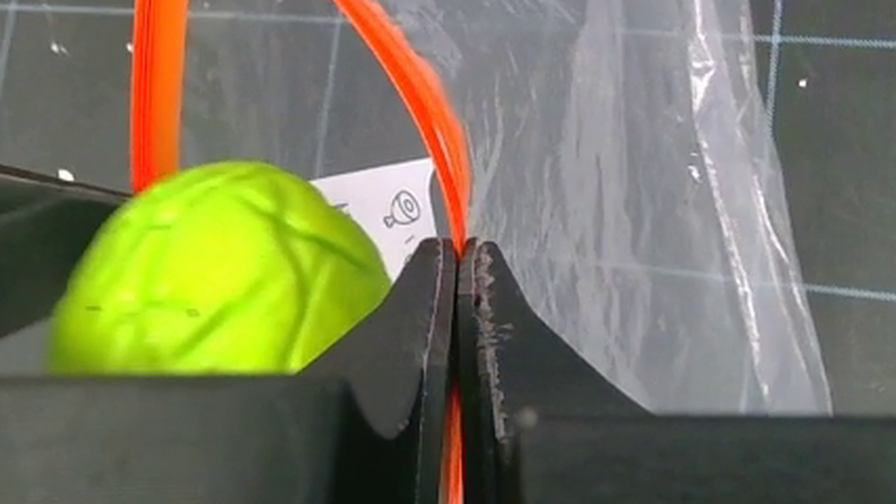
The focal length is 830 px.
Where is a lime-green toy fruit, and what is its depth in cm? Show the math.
Position in the image: (225, 269)
Opposite edges: (78, 267), (382, 267)
Span in the image = 382 − 78 = 304 px
Real span ≈ 5.7 cm
Depth = focal length × real span ÷ span in the image = 830 × 5.7 ÷ 304 = 15.6 cm
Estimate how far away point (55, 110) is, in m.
0.46
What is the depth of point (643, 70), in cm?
38.1
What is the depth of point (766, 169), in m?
0.36
